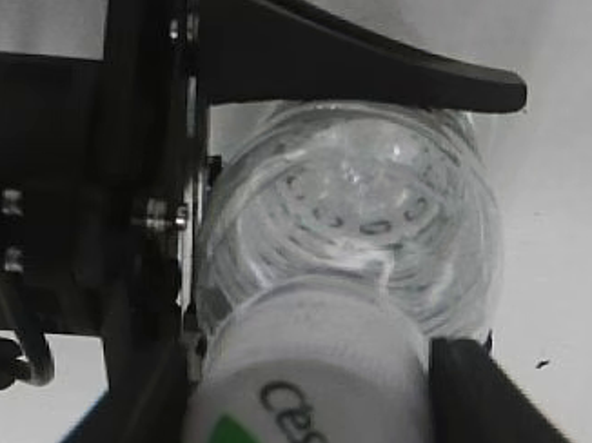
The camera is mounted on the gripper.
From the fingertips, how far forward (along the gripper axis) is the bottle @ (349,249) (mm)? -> 47mm
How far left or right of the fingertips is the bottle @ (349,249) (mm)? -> right by 8mm
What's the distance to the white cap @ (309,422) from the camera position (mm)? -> 104mm
